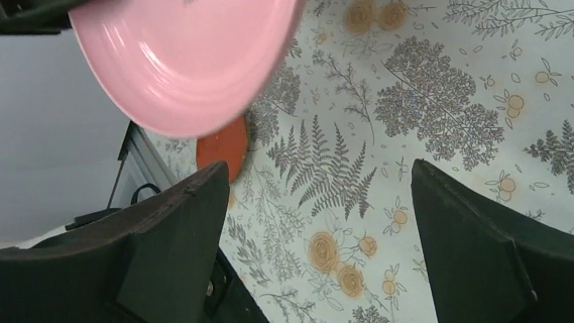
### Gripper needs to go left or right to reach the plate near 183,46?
Left.

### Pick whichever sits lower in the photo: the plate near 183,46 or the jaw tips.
The jaw tips.

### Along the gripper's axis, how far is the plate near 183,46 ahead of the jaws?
9.3 centimeters.

